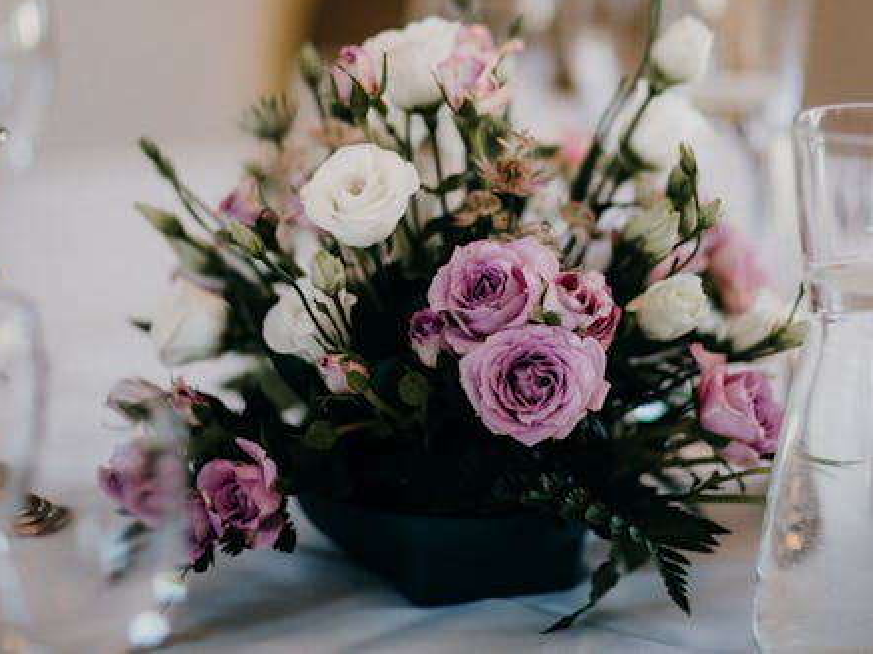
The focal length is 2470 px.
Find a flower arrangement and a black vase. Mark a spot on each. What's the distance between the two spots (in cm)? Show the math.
Flower arrangement: pixel (472, 307), depth ≈ 120.2 cm
Black vase: pixel (454, 551), depth ≈ 126.5 cm
Gap across the image ≈ 12.9 cm
Depth gap = 126.5 - 120.2 = 6.3 cm
Total distance = √(gap across the image² + depth gap²) = √(12.9² + 6.3²) = 14.4 cm
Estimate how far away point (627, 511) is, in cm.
124.7
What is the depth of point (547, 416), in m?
1.191
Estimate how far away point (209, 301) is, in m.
1.311
